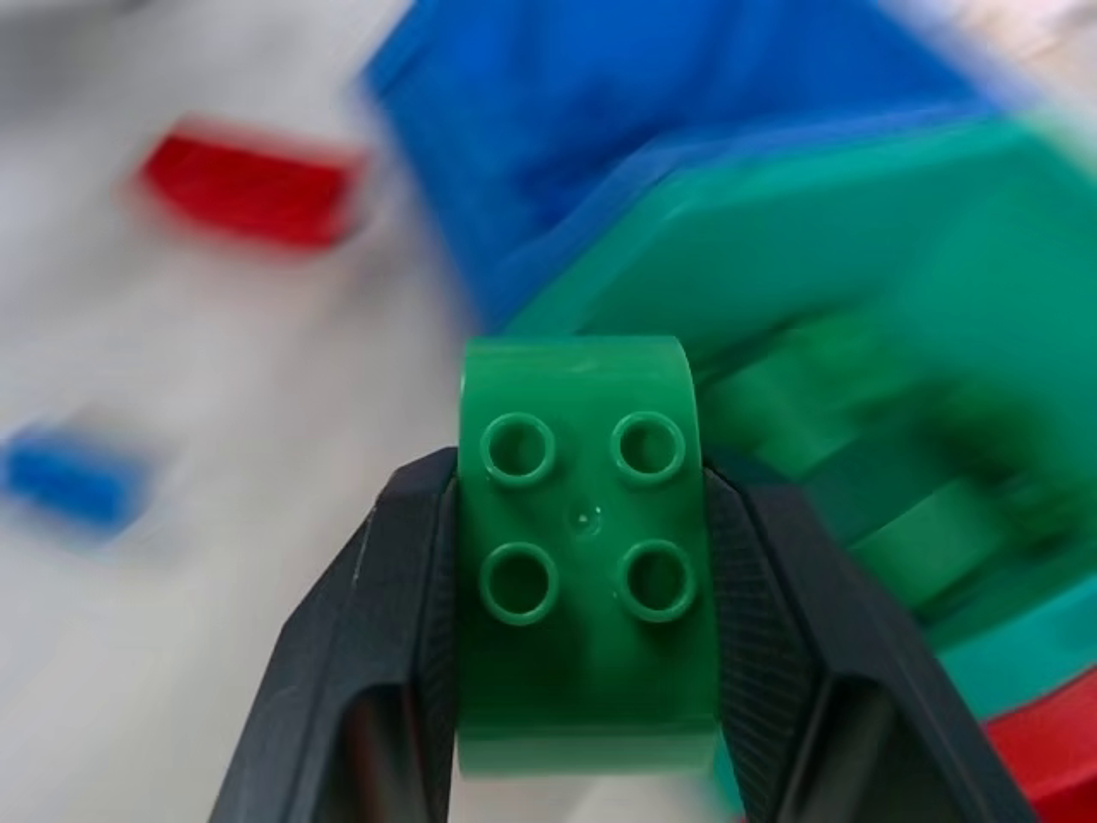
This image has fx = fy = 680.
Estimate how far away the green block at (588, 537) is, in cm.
9.0
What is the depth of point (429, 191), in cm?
20.9
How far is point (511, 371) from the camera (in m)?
0.094
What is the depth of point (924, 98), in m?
0.218
